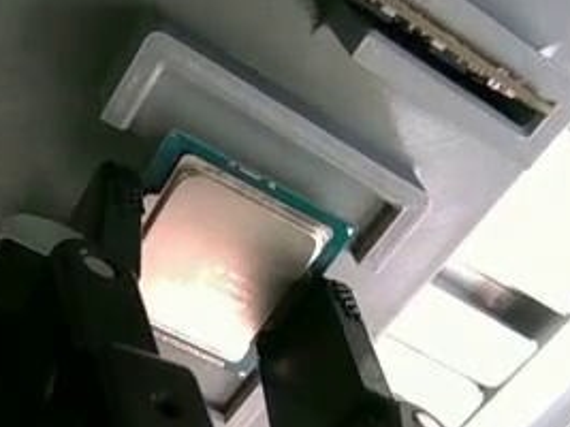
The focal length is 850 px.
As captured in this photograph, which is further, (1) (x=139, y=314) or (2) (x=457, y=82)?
(2) (x=457, y=82)

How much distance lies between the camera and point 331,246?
0.15 m

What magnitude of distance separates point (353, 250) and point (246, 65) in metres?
0.04

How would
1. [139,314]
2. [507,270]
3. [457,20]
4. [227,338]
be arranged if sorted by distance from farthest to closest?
[507,270] > [227,338] > [457,20] > [139,314]

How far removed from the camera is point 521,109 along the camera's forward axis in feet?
0.45

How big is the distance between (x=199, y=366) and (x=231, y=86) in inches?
2.21

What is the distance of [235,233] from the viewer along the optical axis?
0.15m

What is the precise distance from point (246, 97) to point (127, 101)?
2.0 centimetres

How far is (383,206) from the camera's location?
0.16 m

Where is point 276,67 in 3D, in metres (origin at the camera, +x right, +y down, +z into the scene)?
(-0.002, -0.025, 0.153)

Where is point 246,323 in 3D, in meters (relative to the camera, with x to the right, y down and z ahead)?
(-0.007, 0.020, 0.155)

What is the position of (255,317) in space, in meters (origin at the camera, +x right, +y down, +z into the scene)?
(-0.006, 0.019, 0.155)

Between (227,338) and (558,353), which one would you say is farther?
(558,353)

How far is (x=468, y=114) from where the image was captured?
0.452ft

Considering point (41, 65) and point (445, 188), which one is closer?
point (41, 65)

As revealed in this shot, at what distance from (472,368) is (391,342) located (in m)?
0.02

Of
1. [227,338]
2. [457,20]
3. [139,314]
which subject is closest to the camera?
[139,314]

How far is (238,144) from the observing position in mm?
148

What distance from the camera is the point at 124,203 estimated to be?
135mm

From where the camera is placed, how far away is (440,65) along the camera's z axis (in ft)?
0.44

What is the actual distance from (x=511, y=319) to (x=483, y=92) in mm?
72

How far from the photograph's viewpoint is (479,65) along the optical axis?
0.428 feet

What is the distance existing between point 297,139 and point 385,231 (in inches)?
0.93
